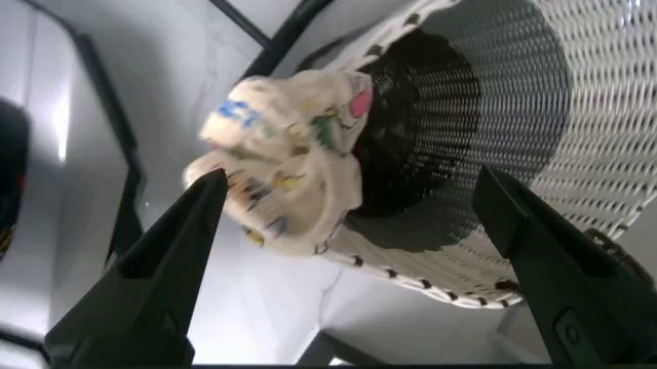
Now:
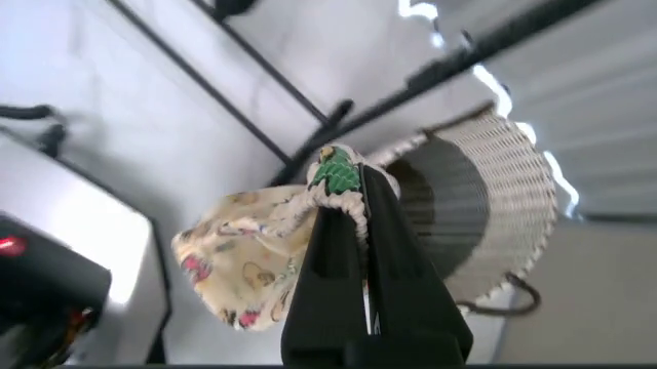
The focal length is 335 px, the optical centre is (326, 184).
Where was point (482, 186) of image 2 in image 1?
[565, 76]
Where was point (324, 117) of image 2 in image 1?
out of view
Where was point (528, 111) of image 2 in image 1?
out of view
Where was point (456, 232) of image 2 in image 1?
[507, 147]
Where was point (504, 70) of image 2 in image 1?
out of view
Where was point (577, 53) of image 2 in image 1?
out of view
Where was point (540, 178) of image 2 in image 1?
out of view
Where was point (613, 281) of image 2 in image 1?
out of view
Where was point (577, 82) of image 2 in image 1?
out of view
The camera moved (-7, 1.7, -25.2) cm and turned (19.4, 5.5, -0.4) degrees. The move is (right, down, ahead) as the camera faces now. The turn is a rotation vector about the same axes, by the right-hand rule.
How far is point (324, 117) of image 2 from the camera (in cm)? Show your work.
Same point in image 1: out of view, so can't triangulate
Depth by eye ~ 95.5 cm
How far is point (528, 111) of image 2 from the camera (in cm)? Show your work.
Same point in image 1: out of view, so can't triangulate
Depth by eye ~ 122.8 cm
